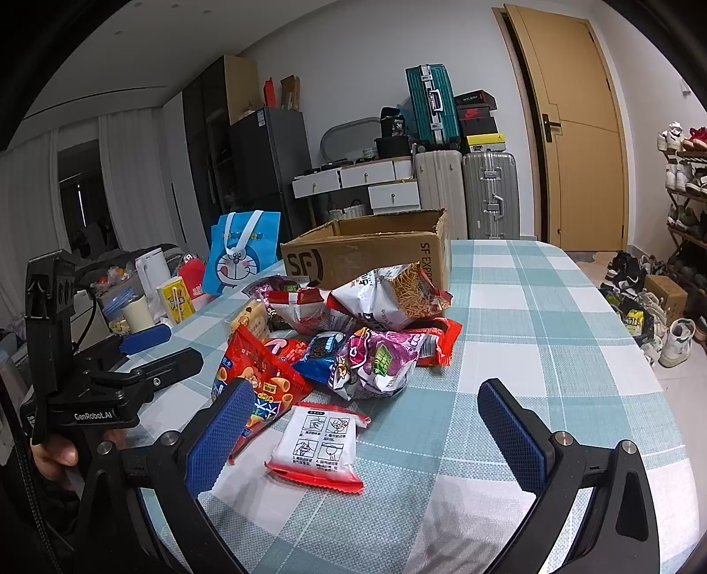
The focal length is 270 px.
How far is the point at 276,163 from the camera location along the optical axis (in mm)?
1884

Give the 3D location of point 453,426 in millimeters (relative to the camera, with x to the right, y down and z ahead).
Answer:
(61, 83, 169)

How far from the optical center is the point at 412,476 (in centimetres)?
14.0

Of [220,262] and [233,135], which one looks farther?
[233,135]

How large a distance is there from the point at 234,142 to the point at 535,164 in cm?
255.1

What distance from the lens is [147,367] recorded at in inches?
4.83

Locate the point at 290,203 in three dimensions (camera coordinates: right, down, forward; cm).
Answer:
(-61.7, -84.4, 205.2)

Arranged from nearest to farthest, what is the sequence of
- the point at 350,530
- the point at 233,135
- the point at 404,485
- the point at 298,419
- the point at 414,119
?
the point at 350,530 < the point at 404,485 < the point at 298,419 < the point at 414,119 < the point at 233,135

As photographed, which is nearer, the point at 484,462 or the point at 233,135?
the point at 484,462

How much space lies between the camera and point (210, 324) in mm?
402

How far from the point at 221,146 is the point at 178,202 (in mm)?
1043

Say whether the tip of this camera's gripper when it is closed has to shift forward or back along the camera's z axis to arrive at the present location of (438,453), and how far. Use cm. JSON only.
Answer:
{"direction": "forward", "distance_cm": 2.2}

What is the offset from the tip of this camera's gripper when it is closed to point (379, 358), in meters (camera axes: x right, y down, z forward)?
(0.008, -0.003, 0.044)

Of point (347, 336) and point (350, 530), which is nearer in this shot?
point (350, 530)

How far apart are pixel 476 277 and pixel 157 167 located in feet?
12.449

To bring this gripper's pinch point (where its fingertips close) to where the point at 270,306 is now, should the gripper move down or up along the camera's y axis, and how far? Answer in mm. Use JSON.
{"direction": "up", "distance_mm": 37}

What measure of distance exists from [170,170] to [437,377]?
3.672 m

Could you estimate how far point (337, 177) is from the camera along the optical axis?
1.762m

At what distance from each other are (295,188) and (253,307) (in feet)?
6.286

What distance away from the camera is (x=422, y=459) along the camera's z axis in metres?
0.150

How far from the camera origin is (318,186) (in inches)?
72.30

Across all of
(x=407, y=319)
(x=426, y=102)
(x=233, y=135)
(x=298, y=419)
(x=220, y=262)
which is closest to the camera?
(x=298, y=419)

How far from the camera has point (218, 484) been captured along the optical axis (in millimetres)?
141

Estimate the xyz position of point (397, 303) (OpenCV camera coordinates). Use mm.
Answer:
(26, -2, 218)

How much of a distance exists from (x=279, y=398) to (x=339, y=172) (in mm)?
1865

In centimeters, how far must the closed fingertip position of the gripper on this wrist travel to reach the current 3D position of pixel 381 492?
7.4

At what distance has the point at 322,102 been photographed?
6.341ft
